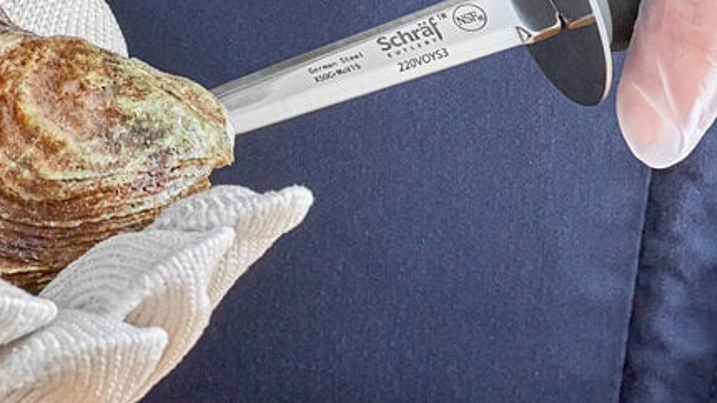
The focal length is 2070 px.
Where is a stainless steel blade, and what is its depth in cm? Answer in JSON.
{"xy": [396, 50], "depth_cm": 44.9}
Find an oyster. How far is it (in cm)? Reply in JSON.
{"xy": [15, 134], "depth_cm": 42.6}
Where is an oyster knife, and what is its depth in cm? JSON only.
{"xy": [519, 7], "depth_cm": 46.0}
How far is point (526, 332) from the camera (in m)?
0.616
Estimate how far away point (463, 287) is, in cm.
61.1
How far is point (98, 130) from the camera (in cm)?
42.8
